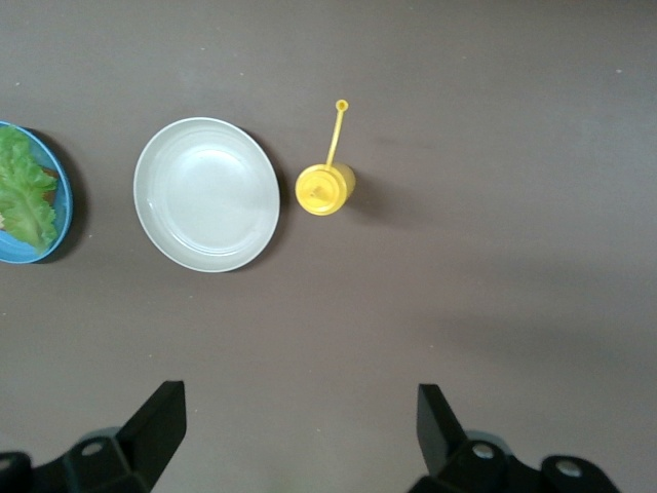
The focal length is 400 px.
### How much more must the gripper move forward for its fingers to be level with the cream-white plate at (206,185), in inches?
About 14.8 in, forward only.

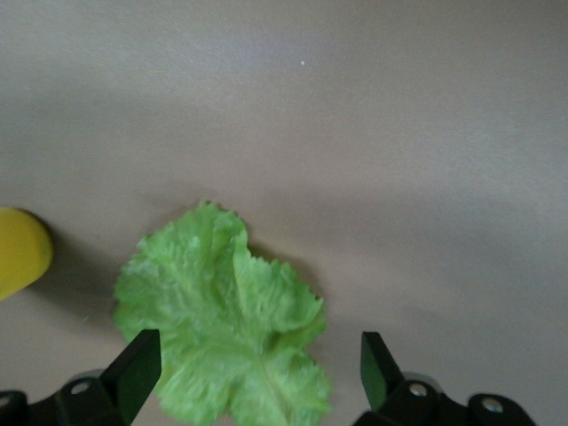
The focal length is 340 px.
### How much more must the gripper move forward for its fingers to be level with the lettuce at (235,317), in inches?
About 1.2 in, forward only.

